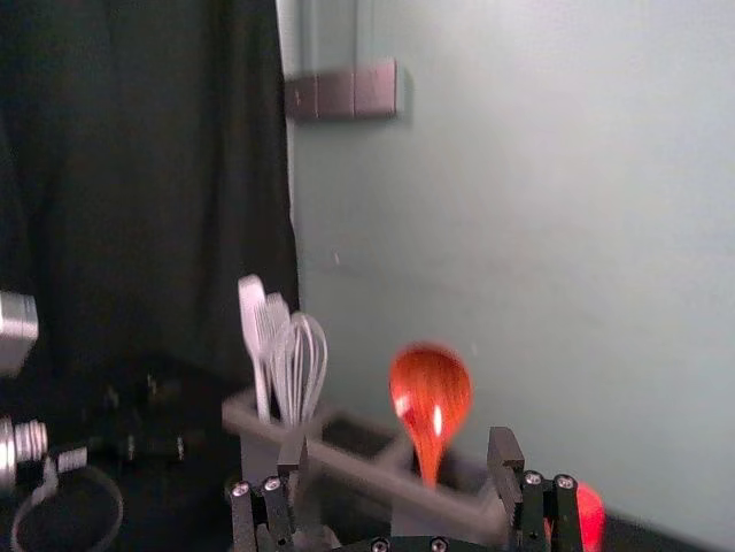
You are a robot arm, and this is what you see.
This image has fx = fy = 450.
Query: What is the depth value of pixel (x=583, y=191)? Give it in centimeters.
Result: Around 71.6 centimeters
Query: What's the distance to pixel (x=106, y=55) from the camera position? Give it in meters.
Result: Around 0.745 meters
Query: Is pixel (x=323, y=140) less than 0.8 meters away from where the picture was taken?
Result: No
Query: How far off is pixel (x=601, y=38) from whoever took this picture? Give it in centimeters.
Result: Around 66.3 centimeters
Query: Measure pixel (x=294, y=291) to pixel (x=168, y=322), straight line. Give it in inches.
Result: Around 10.8 inches
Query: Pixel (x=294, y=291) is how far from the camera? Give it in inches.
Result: Around 40.8 inches
